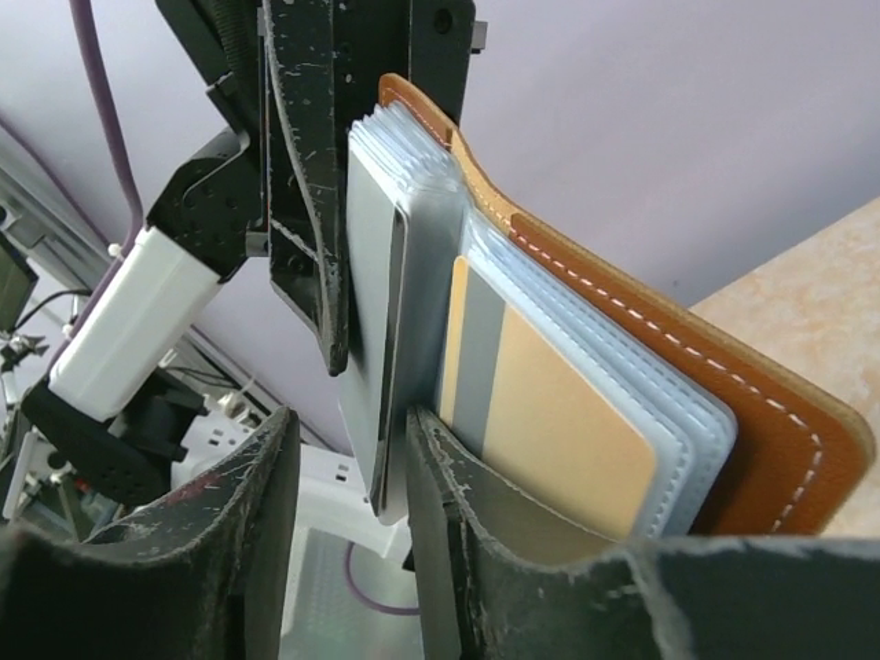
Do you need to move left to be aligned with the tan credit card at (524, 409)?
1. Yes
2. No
2
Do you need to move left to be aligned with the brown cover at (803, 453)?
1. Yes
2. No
2
